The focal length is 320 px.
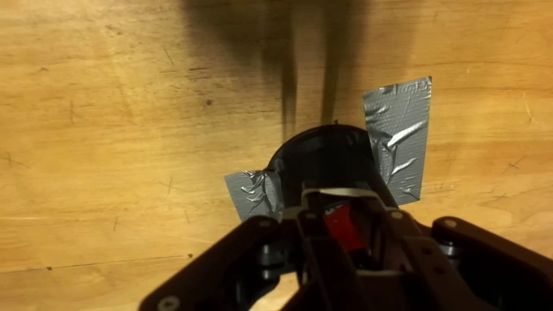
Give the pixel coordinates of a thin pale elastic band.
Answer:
(346,192)

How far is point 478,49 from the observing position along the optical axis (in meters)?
0.212

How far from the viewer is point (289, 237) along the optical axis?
118 millimetres

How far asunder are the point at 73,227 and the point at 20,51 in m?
0.156

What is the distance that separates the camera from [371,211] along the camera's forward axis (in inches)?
5.13

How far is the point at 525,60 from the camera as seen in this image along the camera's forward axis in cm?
22.0

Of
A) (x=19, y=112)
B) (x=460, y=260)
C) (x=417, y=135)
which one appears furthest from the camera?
(x=417, y=135)

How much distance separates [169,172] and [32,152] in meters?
0.096

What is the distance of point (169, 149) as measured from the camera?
9.42 inches

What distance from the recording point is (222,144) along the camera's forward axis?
241 mm

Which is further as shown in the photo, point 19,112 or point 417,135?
point 417,135

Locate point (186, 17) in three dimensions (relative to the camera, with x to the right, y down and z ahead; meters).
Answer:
(-0.053, -0.081, 0.185)

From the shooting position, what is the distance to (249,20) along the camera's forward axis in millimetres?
188

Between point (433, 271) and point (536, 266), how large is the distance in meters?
0.035

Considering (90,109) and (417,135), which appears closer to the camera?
(90,109)

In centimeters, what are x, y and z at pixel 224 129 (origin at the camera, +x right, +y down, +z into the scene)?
(-3.9, -2.0, 23.3)

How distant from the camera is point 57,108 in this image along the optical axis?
0.212 m

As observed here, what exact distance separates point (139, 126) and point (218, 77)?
0.069 metres
